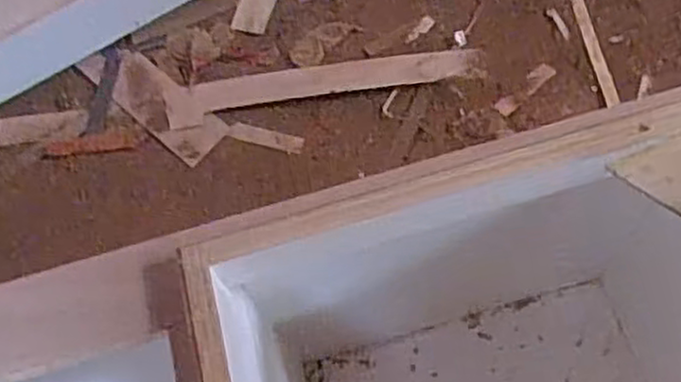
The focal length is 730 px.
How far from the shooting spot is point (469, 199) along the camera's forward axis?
80.9 centimetres

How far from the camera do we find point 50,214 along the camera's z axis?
3.070ft

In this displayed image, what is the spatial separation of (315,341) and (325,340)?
11 millimetres

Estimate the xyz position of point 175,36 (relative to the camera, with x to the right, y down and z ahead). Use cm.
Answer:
(-22.1, -20.7, 97.6)

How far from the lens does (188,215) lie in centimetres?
91.6

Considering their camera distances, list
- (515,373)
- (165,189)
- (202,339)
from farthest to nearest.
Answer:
(165,189) → (515,373) → (202,339)

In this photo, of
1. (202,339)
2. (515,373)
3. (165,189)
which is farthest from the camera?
(165,189)

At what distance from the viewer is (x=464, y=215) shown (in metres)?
0.81

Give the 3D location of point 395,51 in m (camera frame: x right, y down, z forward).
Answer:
(0.073, -0.183, 0.958)

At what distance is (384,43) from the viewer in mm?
961

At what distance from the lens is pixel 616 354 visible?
75.2 cm

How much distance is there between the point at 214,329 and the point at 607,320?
507 mm

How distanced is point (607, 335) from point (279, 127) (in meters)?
0.46

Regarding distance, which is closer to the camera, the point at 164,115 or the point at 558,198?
the point at 558,198

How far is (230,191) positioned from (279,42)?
0.21 m

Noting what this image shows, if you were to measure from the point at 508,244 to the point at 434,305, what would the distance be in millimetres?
106

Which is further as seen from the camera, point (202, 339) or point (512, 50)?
point (512, 50)

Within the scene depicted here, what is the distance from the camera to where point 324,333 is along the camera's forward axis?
0.77 meters

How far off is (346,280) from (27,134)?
481 millimetres

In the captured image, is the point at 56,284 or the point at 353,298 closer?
the point at 353,298

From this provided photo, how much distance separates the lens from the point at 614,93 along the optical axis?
92.0 cm

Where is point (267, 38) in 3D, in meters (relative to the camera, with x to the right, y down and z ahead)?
(-0.098, -0.205, 0.977)

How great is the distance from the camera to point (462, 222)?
0.81 meters
